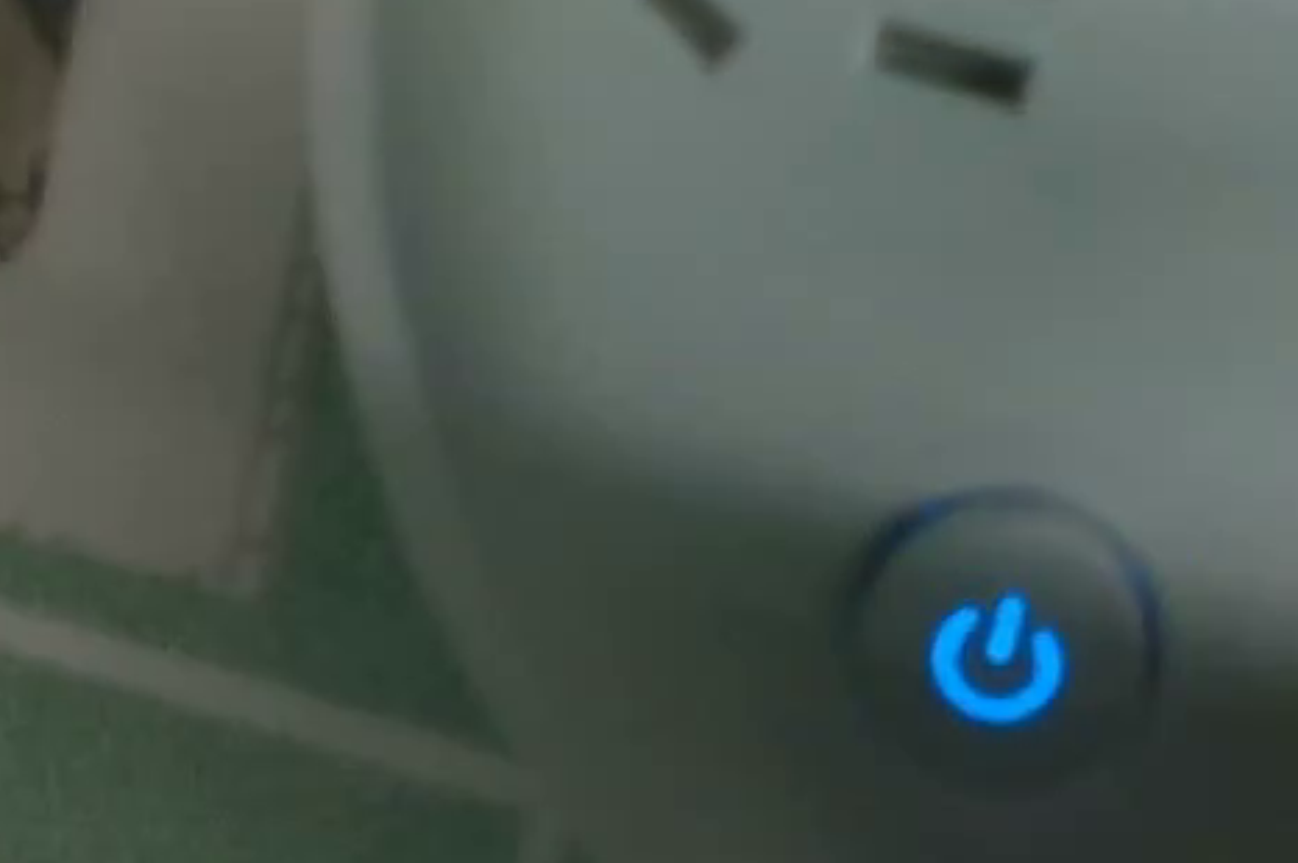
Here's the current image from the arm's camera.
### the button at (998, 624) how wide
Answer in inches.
Probably around 0.6 in.

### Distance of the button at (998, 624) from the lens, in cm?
The button at (998, 624) sits about 12.6 cm away.

